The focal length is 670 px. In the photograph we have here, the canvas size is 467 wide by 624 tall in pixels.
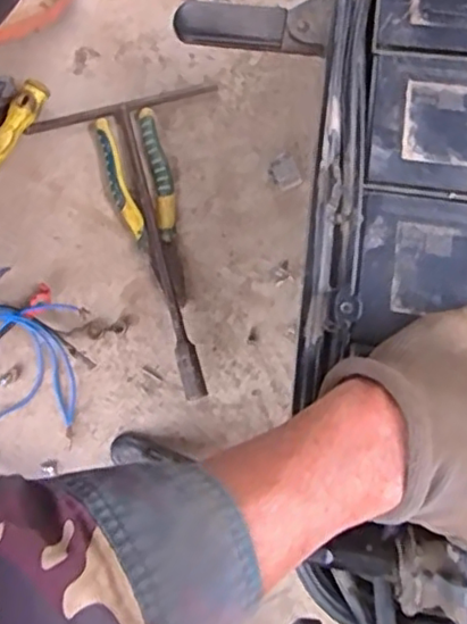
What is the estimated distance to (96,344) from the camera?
2.058 feet

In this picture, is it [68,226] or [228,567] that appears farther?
[68,226]

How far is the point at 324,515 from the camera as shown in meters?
0.321

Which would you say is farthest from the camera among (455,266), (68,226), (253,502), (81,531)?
(68,226)

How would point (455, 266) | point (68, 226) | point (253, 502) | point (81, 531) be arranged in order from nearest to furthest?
point (81, 531)
point (253, 502)
point (455, 266)
point (68, 226)

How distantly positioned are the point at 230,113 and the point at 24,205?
224 mm

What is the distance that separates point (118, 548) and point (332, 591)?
199mm

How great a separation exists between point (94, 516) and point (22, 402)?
1.215 feet

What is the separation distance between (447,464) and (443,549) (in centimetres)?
6.6

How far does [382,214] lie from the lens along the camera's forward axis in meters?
0.440

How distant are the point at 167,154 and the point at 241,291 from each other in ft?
0.504

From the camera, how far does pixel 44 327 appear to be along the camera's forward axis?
60.7 centimetres

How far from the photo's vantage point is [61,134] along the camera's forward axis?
0.633m

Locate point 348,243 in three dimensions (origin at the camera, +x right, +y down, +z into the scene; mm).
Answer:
(74, -46, 443)

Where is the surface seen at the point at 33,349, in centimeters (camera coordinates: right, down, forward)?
(-18.6, 3.3, 62.5)

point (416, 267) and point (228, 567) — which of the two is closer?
point (228, 567)

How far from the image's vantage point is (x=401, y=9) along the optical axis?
17.86 inches

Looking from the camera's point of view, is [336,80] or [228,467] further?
[336,80]

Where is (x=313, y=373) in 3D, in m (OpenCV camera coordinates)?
(0.049, 0.036, 0.440)

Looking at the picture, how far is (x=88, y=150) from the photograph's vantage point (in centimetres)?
63.6

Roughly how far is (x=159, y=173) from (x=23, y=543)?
1.427 feet

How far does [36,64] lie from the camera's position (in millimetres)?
641

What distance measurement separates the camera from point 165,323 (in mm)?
638
